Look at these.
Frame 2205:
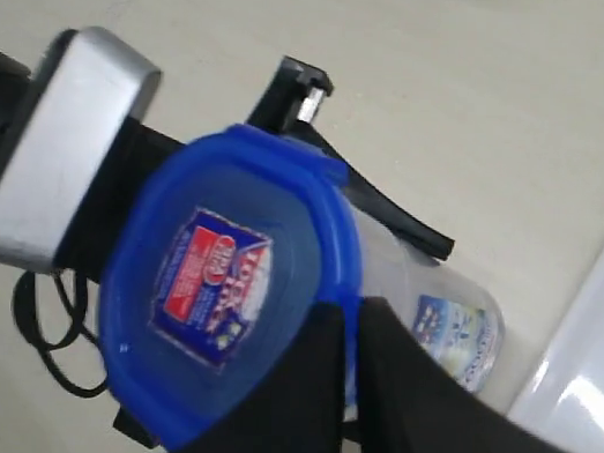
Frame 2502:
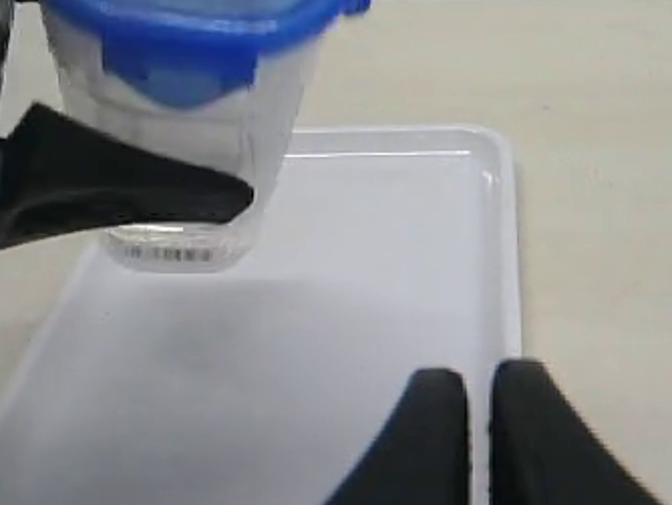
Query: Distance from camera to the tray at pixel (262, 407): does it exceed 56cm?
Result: No
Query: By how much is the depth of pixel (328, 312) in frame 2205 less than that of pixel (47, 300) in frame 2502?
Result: 35.1cm
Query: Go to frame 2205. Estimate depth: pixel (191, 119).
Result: 46.4cm
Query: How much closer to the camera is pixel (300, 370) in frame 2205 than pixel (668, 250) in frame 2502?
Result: 35.3cm
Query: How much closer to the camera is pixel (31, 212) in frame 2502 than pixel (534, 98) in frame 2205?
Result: 9.2cm
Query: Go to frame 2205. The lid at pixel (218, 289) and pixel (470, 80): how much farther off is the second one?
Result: 24.4cm
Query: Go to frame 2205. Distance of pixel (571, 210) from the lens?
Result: 33.6cm
